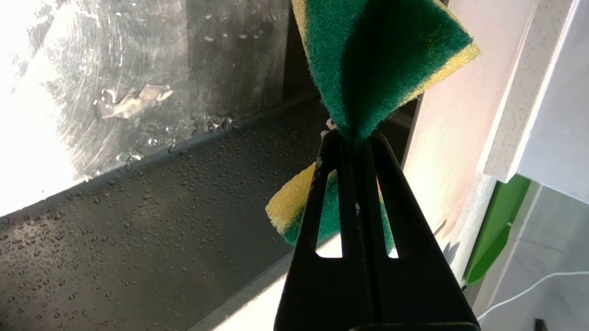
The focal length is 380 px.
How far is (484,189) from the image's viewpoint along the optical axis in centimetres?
67.3

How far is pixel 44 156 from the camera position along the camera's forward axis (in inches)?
14.04

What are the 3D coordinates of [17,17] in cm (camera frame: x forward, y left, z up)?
(30.7, 21.3, 11.5)

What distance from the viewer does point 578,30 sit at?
1.495 feet

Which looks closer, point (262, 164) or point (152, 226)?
point (152, 226)

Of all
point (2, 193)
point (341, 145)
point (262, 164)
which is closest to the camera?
point (341, 145)

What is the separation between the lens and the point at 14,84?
0.32 m

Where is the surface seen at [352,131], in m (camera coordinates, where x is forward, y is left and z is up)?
(0.118, -0.018, 0.011)

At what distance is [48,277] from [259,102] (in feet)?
0.95

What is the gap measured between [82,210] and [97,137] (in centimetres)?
7.1

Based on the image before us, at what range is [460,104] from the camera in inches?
16.29

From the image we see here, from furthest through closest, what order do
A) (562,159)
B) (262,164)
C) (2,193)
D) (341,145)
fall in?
(562,159)
(262,164)
(2,193)
(341,145)

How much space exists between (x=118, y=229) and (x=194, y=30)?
8.31 inches

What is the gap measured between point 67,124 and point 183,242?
152 millimetres

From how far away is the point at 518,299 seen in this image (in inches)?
44.57

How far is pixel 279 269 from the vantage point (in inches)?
12.77

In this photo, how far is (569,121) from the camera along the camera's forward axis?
0.51 metres

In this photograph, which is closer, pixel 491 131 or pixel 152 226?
pixel 152 226

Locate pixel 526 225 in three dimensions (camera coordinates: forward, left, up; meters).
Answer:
(1.020, -0.644, -0.166)

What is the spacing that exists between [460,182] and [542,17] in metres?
0.24

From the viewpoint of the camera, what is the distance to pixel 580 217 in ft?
3.00

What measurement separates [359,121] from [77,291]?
0.28m

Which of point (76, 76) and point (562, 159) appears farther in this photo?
point (562, 159)
